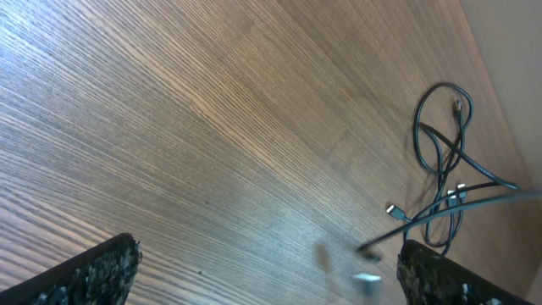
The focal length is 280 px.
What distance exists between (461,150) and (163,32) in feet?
1.647

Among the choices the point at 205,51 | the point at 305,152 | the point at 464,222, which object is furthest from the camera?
the point at 464,222

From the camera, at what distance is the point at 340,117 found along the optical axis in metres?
0.329

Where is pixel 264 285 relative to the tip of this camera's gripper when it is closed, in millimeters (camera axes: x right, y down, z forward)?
(-7, 118, 217)

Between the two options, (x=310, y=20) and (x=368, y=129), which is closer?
(x=310, y=20)

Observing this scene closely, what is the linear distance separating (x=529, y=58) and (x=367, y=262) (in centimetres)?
41.4

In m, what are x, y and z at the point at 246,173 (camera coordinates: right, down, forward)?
(-0.026, 0.020, 0.277)

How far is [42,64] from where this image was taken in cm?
18.5

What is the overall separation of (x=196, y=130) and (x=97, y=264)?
179mm

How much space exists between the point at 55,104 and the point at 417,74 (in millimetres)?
418

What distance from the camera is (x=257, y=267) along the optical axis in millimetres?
303

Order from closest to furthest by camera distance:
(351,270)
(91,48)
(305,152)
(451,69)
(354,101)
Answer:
(91,48), (305,152), (354,101), (351,270), (451,69)

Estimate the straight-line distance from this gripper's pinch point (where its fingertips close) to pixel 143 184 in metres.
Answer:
0.172

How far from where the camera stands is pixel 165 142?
23.3 cm

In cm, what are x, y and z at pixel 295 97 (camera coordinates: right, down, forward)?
(2.5, -5.9, 29.1)

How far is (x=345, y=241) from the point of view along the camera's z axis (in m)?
0.369

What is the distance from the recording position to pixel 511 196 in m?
0.641

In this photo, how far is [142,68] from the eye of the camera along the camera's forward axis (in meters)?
0.216

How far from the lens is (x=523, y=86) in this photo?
1.579 feet

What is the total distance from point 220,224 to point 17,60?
0.653ft

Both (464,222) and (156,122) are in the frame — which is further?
(464,222)

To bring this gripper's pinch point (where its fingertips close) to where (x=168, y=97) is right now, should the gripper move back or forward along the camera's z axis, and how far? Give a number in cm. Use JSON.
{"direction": "forward", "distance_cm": 13.3}

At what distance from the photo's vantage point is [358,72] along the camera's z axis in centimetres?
33.1

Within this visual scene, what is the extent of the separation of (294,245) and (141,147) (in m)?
0.202

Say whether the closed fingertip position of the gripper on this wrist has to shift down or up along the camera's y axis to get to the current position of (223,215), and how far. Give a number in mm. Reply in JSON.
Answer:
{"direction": "down", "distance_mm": 28}

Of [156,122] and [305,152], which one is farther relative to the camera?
[305,152]

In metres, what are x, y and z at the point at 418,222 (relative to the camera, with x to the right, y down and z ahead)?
(0.240, 0.113, 0.445)
